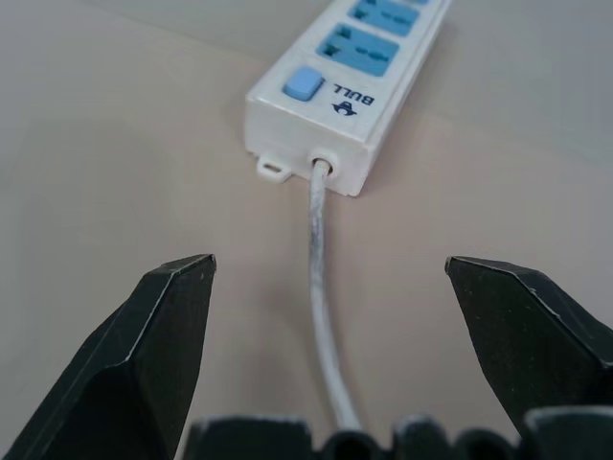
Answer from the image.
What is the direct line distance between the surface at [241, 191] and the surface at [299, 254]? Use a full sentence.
The straight-line distance between the surface at [241, 191] and the surface at [299, 254] is 1.7 inches.

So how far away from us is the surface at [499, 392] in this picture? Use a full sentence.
From where the picture was taken, the surface at [499, 392] is about 3.1 inches away.

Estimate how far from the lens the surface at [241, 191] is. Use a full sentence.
The estimated depth of the surface at [241, 191] from the camera is 6.9 inches.

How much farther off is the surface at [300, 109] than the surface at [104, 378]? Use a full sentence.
The offset in depth of the surface at [300, 109] relative to the surface at [104, 378] is 4.1 inches.

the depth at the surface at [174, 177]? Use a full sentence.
The estimated depth of the surface at [174, 177] from the camera is 6.9 inches.

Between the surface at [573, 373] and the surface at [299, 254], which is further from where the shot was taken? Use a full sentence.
Between the surface at [299, 254] and the surface at [573, 373], the greater distance from the camera belongs to the surface at [299, 254].

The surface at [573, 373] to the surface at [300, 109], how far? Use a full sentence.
The distance separating the surface at [573, 373] and the surface at [300, 109] is roughly 5.3 inches.

